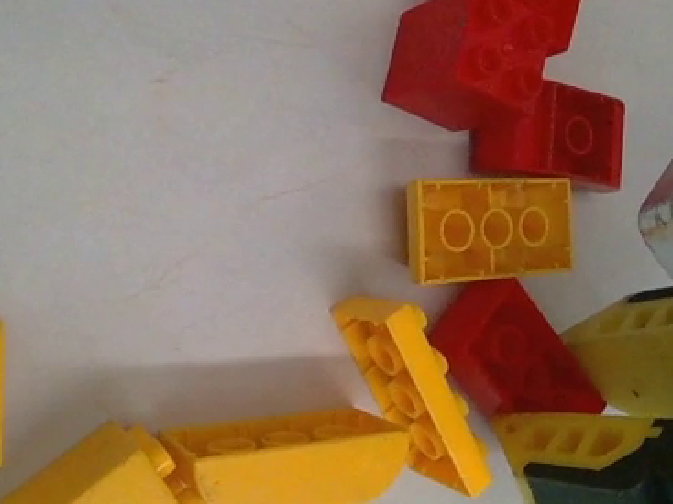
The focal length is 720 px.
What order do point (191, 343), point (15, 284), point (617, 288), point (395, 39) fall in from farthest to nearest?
point (617, 288), point (395, 39), point (191, 343), point (15, 284)

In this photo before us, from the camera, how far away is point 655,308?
0.237 m

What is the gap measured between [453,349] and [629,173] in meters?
0.121

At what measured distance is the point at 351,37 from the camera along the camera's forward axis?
229mm

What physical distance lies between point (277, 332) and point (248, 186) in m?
0.045

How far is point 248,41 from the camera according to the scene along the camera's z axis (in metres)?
0.211

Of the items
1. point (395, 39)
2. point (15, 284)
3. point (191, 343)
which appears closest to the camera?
point (15, 284)

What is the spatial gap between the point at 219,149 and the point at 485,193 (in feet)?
0.279

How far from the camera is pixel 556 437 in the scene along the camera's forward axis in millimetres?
214

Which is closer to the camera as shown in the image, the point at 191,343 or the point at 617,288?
the point at 191,343

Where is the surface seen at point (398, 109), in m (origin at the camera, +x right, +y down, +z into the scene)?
(0.020, -0.047, 0.238)

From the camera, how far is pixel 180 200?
20.2 centimetres

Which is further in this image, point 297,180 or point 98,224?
point 297,180

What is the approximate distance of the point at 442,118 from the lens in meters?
0.237

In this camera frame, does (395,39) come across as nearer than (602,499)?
No

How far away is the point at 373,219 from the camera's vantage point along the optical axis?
0.768 feet

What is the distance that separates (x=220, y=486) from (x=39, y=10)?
13.0 cm

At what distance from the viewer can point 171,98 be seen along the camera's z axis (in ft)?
0.658

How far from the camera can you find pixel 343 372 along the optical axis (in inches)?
9.04

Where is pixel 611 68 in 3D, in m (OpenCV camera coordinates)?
(0.110, -0.073, 0.289)

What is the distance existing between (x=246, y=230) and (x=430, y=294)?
2.75 inches

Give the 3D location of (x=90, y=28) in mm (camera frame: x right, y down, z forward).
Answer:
(-66, -60, 189)

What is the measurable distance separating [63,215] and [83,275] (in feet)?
0.055
